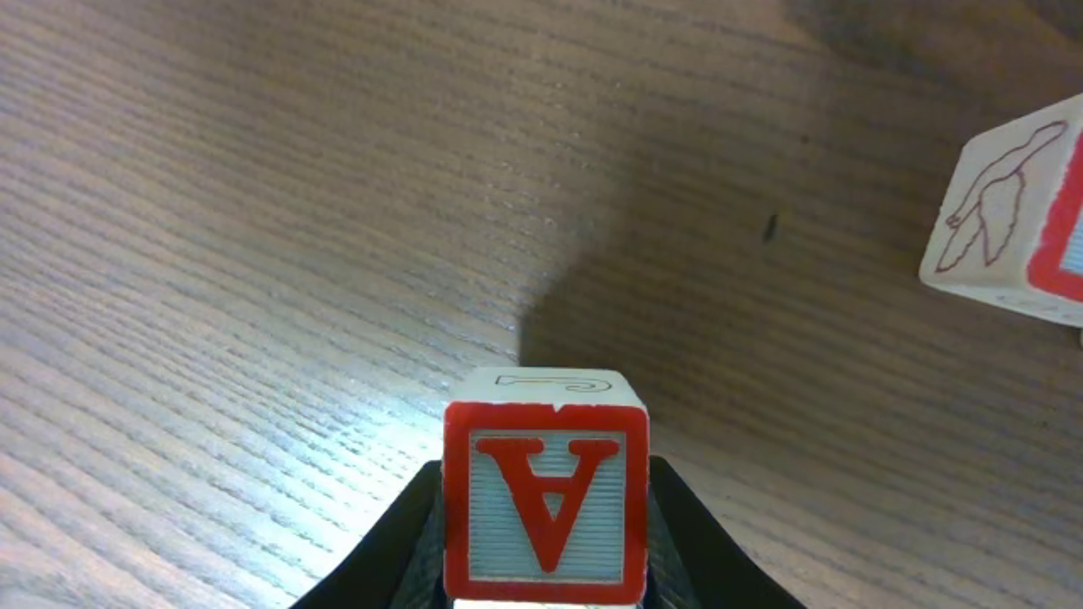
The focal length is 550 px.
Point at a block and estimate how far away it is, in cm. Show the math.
Location: (547, 437)
Edges: (444, 485), (647, 485)
Apparent size = 647 − 444 = 203 px
Actual size ≈ 2.9 cm
Distance = focal length × actual size / apparent size = 550 × 2.9 / 203 = 7.9 cm
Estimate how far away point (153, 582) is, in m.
0.144
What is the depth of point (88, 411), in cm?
14.5
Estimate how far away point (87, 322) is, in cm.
14.4
